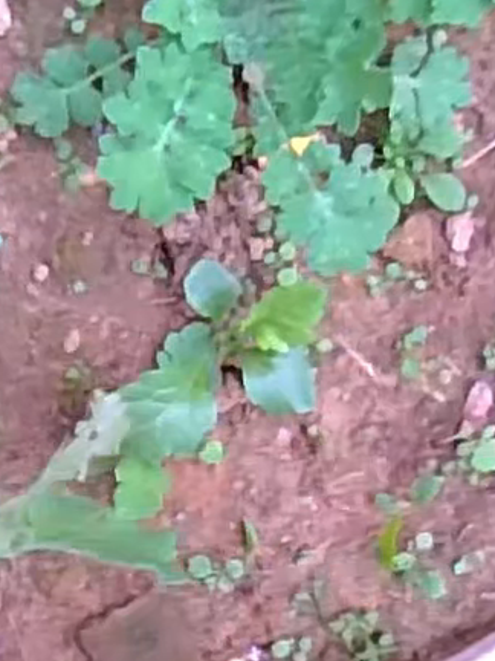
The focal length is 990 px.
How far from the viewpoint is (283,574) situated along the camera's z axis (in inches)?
18.65

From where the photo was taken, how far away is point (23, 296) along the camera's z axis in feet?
1.432

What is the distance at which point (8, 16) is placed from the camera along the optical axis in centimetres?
40.3

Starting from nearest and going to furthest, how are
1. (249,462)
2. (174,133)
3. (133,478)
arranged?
(174,133), (133,478), (249,462)

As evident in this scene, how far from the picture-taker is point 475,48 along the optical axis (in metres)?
0.462

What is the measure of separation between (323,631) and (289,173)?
227 millimetres

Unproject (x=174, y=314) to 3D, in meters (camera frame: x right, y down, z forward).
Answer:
(-0.033, -0.007, 0.452)

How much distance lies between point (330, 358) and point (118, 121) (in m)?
0.182

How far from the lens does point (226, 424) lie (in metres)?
0.466

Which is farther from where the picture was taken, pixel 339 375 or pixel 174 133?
pixel 339 375

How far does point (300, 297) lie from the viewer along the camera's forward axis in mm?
412

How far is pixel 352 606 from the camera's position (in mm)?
484

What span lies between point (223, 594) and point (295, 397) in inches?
4.14

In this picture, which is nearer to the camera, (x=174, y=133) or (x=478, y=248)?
(x=174, y=133)

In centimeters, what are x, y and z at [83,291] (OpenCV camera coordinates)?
(-7.4, -1.7, 44.0)

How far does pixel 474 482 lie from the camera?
491mm

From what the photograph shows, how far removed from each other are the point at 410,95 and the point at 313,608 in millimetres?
241

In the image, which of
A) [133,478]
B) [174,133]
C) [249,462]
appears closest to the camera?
[174,133]

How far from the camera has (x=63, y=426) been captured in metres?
0.448

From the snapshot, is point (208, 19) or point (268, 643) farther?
point (268, 643)

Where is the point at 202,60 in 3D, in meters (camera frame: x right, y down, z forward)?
(-0.017, -0.102, 0.379)

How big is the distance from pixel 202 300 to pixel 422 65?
13.5 cm

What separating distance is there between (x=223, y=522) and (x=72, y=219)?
159mm
